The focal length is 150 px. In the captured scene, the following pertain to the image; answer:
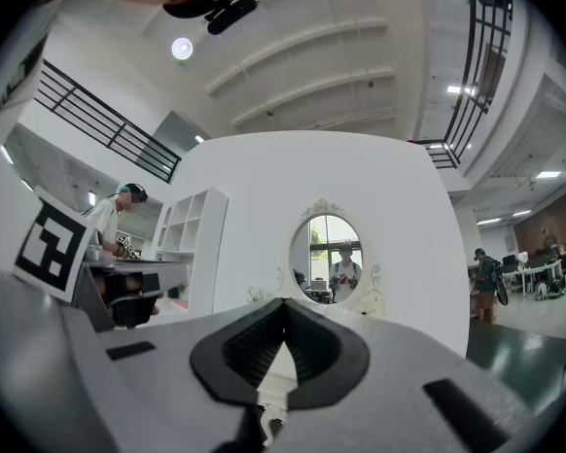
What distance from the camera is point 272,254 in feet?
3.39

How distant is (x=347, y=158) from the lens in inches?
40.49

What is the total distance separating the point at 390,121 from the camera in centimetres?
369.2

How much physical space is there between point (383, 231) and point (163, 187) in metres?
3.98

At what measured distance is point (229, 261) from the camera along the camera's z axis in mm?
1211

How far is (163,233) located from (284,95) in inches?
197.20

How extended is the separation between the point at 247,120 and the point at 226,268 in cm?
542.6

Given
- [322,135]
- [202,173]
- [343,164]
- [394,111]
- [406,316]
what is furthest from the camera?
[394,111]

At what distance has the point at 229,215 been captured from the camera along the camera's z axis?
140.5 cm

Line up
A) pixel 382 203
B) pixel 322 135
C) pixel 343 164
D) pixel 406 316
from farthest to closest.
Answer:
pixel 322 135 > pixel 343 164 > pixel 382 203 > pixel 406 316

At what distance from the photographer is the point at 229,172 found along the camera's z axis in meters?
1.70

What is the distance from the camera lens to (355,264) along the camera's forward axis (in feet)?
2.56

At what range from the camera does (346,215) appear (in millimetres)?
856

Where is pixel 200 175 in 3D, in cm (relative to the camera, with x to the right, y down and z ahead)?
(-131.4, -81.8, 210.1)

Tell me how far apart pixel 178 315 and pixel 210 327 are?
4.025 feet

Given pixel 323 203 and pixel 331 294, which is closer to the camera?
pixel 331 294

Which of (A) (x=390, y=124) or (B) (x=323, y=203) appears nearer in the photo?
(B) (x=323, y=203)

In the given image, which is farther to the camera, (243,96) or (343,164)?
(243,96)

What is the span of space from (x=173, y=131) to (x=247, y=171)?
4.03 metres

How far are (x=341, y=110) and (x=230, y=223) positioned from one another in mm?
5115

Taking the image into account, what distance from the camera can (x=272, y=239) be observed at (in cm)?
107.6

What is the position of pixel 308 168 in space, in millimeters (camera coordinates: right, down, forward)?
(213, -480, 1158)

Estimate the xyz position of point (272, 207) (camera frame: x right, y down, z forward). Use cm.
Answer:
(-8.3, -15.5, 118.2)
